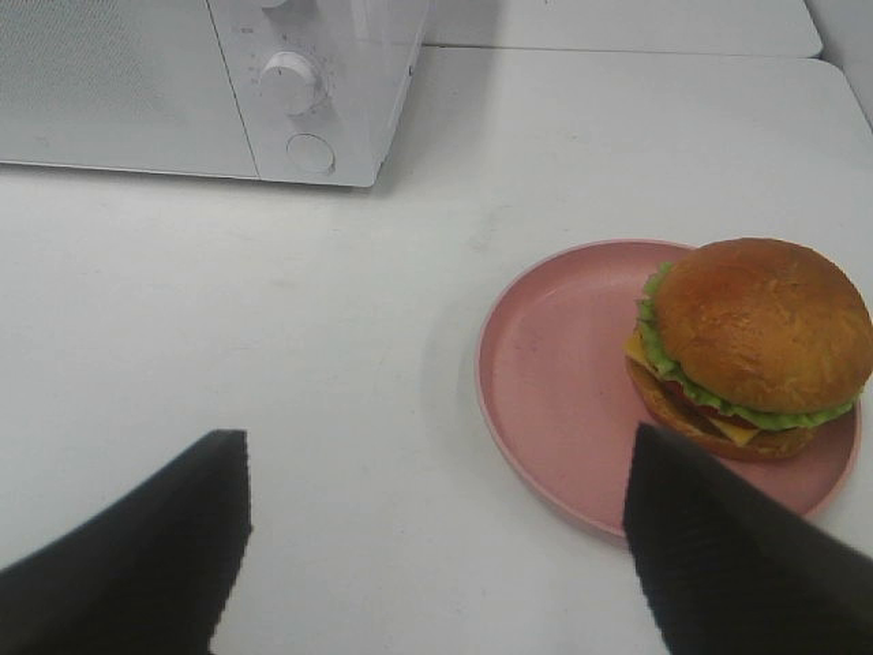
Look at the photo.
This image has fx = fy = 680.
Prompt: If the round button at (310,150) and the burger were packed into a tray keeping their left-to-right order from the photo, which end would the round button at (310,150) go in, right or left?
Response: Left

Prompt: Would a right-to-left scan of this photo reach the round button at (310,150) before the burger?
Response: No

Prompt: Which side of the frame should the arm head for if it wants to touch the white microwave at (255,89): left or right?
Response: Left

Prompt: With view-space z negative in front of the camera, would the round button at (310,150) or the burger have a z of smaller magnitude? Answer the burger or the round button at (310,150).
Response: The burger

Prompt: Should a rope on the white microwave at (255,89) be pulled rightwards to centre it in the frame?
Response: Yes

